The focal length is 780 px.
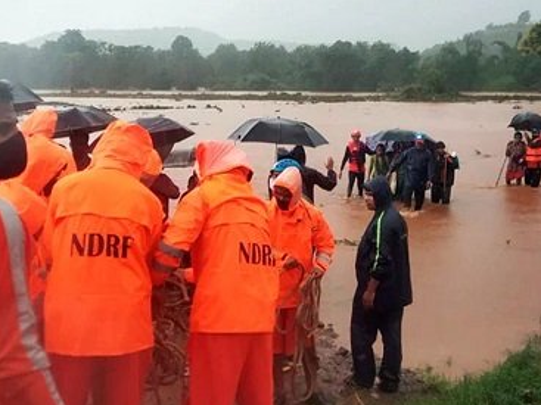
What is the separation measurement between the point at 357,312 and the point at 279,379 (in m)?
0.72

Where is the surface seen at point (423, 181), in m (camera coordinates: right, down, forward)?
(2.62, -0.35, 13.31)

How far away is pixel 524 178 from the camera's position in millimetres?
16655

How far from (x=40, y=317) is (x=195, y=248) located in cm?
75

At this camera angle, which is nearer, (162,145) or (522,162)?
(162,145)

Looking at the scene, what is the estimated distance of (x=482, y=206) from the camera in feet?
46.4

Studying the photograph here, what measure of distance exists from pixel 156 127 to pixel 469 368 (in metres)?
3.06

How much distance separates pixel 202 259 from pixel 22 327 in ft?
5.15

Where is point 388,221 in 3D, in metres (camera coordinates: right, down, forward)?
(0.76, 0.12, 5.00)

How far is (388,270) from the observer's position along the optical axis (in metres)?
4.93

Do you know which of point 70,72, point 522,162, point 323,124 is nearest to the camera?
point 70,72

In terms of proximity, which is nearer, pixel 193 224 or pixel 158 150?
pixel 193 224

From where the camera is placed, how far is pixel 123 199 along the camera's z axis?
3254mm

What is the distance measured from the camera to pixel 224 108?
4556 cm

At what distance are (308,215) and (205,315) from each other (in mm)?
1452

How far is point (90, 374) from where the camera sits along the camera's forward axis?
325 centimetres

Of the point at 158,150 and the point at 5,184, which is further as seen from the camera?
the point at 158,150

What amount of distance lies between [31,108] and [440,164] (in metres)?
8.71

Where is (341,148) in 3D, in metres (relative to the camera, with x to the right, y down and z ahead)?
(2.33, -1.80, 25.67)

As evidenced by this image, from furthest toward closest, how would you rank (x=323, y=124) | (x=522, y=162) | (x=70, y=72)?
1. (x=323, y=124)
2. (x=522, y=162)
3. (x=70, y=72)

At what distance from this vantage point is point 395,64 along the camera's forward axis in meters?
72.6

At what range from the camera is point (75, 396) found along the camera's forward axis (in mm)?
3217

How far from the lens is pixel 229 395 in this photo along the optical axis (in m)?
3.50
